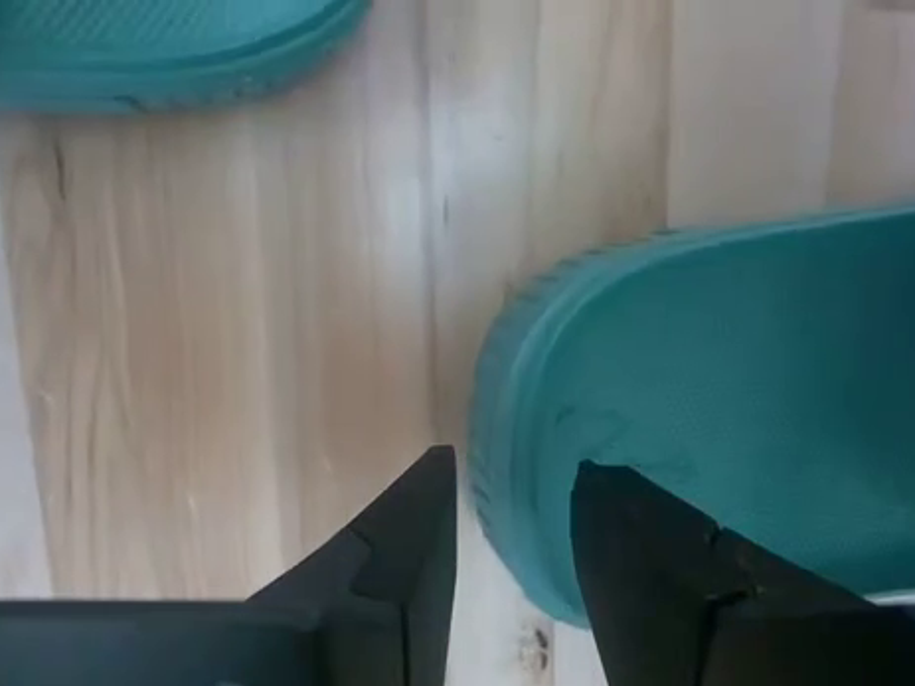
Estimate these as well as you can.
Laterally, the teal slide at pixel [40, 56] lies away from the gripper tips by 67 millimeters to the left.
